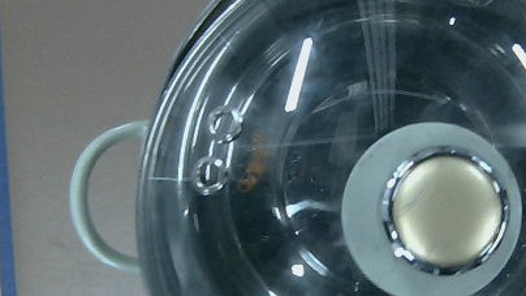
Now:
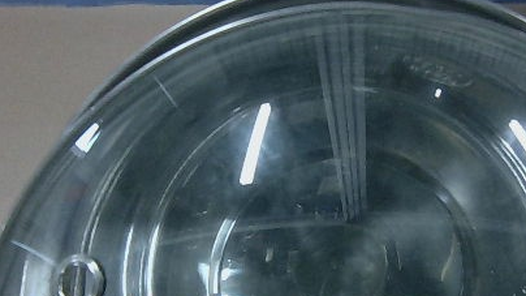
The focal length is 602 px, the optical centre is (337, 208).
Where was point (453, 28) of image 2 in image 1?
out of view
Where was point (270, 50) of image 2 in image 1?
out of view
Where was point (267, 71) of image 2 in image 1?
out of view
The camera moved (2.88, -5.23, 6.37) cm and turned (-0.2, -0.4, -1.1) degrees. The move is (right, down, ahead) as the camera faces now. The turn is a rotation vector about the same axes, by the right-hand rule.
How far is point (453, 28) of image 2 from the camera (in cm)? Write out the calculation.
In image 1: out of view, so can't triangulate
Estimated depth: about 20.0 cm
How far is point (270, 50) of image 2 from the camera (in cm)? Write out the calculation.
In image 1: out of view, so can't triangulate
Estimated depth: about 20.7 cm
